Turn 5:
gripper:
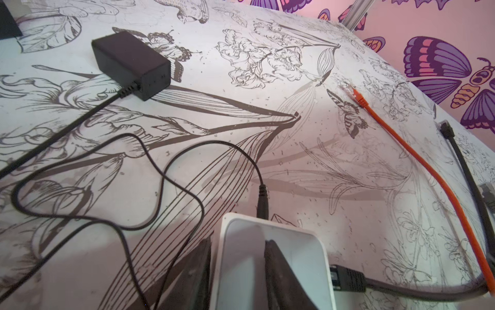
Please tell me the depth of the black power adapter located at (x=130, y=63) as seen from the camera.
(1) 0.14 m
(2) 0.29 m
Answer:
(1)
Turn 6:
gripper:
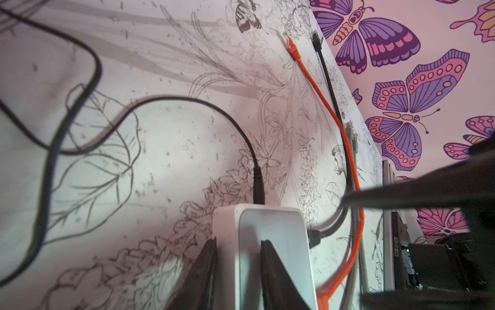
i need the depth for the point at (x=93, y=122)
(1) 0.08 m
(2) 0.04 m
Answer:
(1)
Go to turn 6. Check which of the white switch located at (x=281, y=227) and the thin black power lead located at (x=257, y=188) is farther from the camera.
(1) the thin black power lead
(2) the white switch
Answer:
(1)
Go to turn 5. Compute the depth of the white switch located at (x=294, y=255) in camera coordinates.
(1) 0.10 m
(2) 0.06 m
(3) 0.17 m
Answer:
(1)
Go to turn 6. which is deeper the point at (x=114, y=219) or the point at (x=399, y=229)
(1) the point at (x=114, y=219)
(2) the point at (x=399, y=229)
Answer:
(2)
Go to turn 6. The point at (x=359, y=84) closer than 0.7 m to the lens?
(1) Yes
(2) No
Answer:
(1)
